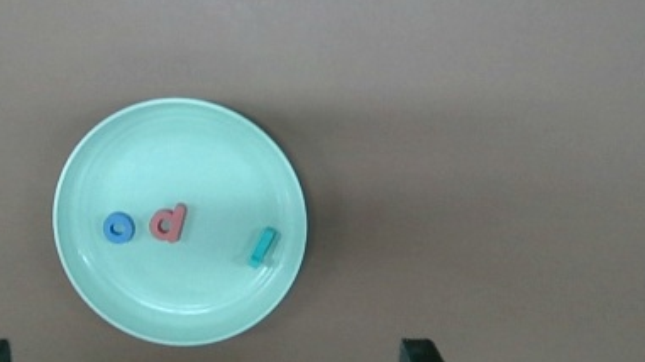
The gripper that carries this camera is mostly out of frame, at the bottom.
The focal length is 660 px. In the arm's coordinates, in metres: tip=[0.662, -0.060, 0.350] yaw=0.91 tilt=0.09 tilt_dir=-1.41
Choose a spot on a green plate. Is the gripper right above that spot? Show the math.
Green plate: pixel (159, 156)
Where the gripper would land: (265, 113)
Error right in the image ≈ -0.084 m
Error up in the image ≈ -0.034 m
Image right, in the arm's axes = (cos(yaw), sin(yaw)) = (cos(0.91), sin(0.91)) = (0.614, 0.790)
Image up, in the arm's axes = (-sin(yaw), cos(yaw)) = (-0.790, 0.614)
Move = error right × image right + error up × image up = -0.084 × (0.614, 0.790) + (-0.034) × (-0.790, 0.614) = (-0.025, -0.087) m
Target = tip + move = (0.662, -0.060) + (-0.025, -0.087) = (0.637, -0.147) m
Length of the move = √((-0.025)² + (-0.087)²) = 0.091 m
Lined up (within 0.02 m)? 0.091 ≥ 0.02, so no
